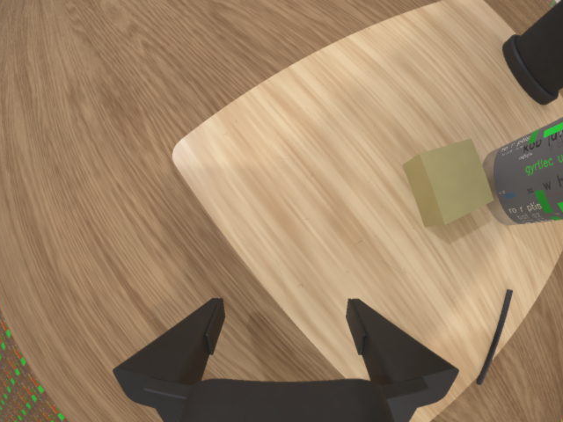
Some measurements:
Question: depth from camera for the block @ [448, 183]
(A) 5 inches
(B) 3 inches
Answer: (A)

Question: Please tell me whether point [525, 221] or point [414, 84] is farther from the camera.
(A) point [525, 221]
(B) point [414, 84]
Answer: (B)

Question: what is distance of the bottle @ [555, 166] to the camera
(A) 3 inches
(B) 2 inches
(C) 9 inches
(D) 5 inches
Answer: (A)

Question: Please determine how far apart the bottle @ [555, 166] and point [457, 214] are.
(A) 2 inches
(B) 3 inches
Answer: (B)

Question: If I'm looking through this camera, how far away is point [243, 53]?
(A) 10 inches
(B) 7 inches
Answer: (B)

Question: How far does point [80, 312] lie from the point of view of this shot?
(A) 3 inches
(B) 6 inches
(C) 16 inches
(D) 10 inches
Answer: (B)

